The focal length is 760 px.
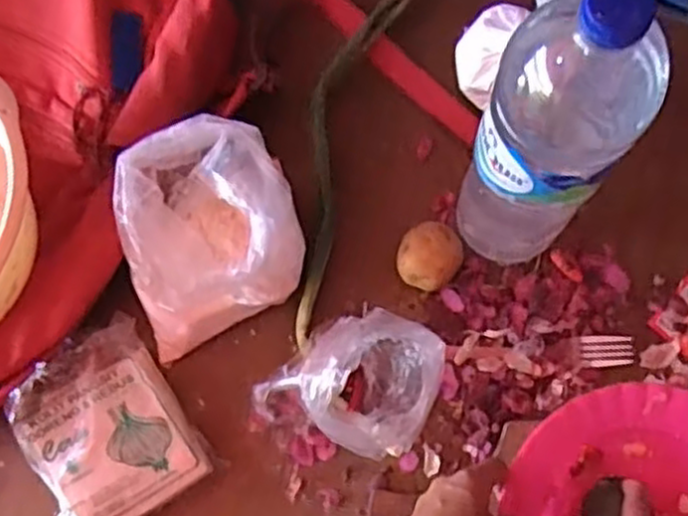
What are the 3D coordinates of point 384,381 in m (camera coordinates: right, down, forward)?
(0.032, 0.099, 0.607)

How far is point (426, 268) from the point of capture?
606 mm

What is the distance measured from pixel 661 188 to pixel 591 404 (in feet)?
0.686

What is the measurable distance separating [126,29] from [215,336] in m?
0.262

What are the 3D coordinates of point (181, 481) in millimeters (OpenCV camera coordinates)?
(-125, 172, 580)

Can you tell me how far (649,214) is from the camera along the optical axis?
0.649 m

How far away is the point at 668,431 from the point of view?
573mm

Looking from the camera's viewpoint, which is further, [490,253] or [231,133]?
[490,253]

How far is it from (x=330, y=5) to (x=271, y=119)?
0.115m

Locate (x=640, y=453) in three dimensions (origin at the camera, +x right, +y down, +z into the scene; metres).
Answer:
(0.230, 0.152, 0.579)

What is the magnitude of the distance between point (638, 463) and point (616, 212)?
210 millimetres

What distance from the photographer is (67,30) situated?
2.161ft

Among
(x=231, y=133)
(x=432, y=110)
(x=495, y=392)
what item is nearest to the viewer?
(x=231, y=133)

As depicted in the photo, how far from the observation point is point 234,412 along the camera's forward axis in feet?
2.027

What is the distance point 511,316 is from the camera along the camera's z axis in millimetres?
622

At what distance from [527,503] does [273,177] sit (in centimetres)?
30.5

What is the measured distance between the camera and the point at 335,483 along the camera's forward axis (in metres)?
0.600

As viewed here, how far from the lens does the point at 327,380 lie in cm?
51.6

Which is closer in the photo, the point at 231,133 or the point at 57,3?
the point at 231,133

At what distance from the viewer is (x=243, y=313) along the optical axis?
2.057 feet

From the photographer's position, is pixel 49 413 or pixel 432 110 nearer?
pixel 49 413

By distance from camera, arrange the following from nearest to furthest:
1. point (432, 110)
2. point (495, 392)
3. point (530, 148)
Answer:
point (530, 148)
point (495, 392)
point (432, 110)

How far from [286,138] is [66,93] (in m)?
0.190
